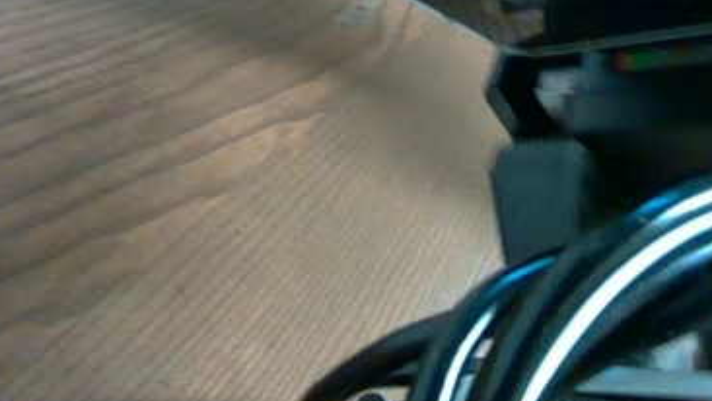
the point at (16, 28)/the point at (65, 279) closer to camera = point at (65, 279)
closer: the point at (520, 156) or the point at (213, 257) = point at (520, 156)
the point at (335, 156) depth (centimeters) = 37
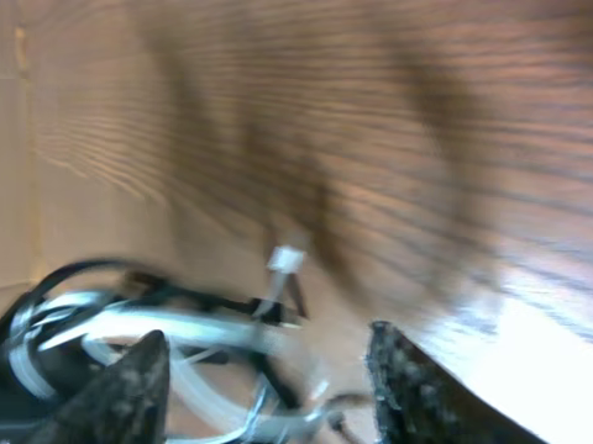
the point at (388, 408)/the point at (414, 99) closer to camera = point at (388, 408)
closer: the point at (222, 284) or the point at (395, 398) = point at (395, 398)
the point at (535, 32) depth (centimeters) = 16
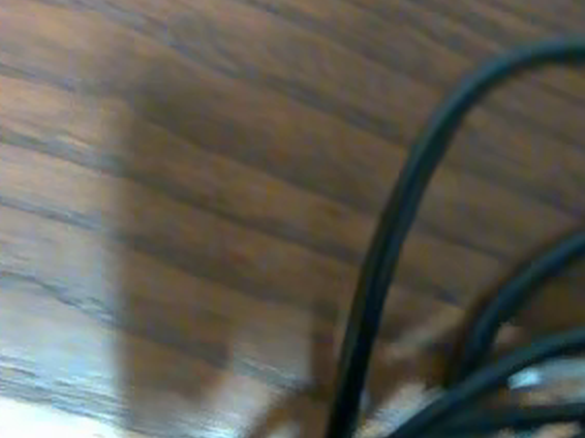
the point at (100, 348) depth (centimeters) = 11
